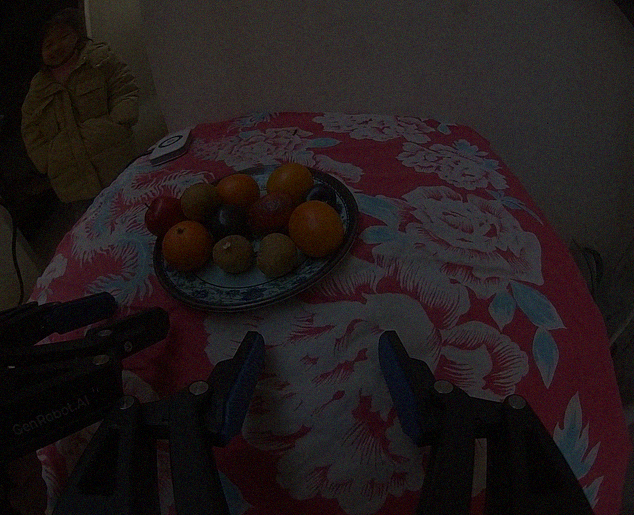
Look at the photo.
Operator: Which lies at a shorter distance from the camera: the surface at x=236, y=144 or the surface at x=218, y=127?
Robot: surface at x=236, y=144
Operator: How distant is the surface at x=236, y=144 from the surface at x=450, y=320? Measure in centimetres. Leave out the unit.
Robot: 32
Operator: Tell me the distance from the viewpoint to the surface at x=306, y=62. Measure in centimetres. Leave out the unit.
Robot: 32
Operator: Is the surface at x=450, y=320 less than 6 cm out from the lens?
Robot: no
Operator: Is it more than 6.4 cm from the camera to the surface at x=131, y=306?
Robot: yes
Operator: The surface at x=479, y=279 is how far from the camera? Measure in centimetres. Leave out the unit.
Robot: 14
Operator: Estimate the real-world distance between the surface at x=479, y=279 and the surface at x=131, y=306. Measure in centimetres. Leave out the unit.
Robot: 23
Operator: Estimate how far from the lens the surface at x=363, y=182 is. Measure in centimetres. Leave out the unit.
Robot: 23
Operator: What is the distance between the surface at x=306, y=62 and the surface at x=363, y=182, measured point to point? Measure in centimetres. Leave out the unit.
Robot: 25
